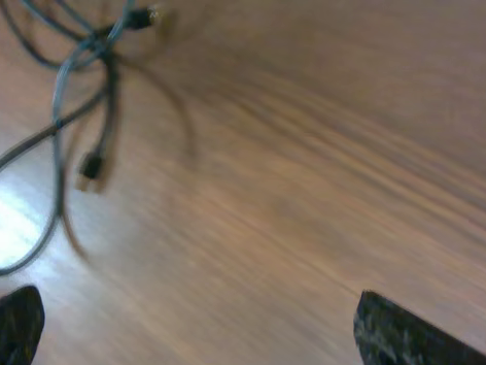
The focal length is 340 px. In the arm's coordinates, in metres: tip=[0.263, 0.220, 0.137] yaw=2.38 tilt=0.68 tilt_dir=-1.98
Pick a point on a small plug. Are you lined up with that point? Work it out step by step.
Small plug: at (92, 166)
Where the gripper would land, going straight down: (259, 277)
Gap right in the image: about -0.134 m
Gap up in the image: about 0.086 m
Image right, in the arm's axes = (cos(yaw), sin(yaw)) = (cos(2.38), sin(2.38)) = (-0.724, 0.690)
Image up, in the arm's axes = (-sin(yaw), cos(yaw)) = (-0.690, -0.724)
Move = gap right * image right + gap up * image up = -0.134 * (-0.724, 0.690) + 0.086 * (-0.690, -0.724) = (0.038, -0.155) m
Goal = tip + move = (0.263, 0.220) + (0.038, -0.155) = (0.301, 0.065) m
Length of the move = sqrt(0.038^2 + (-0.155)^2) = 0.160 m
Lined up (within 0.02 m)? 0.160 >= 0.02, so no
